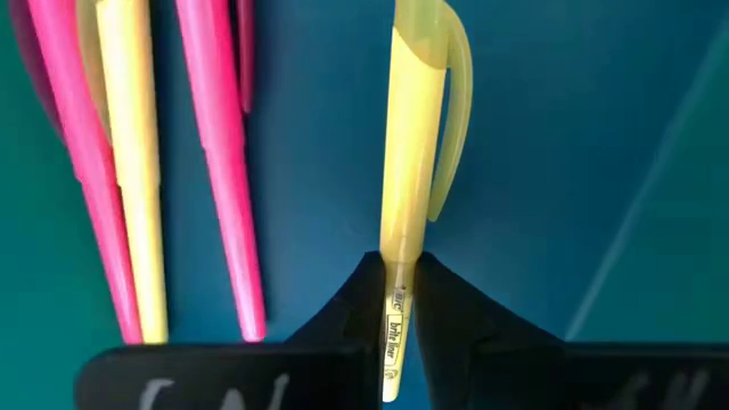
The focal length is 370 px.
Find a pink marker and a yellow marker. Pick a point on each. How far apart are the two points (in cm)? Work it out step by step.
Pink marker: at (84, 123), depth: about 10.1 cm
Yellow marker: at (431, 49), depth: about 7.3 cm
Gap across the image: about 9.1 cm
Depth gap = 10.1 - 7.3 = 2.8 cm
Total distance = sqrt(gap across the image^2 + depth gap^2) = sqrt(9.1^2 + 2.8^2) = 9.5 cm
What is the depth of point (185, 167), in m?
0.114
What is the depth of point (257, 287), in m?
0.127
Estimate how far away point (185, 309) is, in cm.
14.5
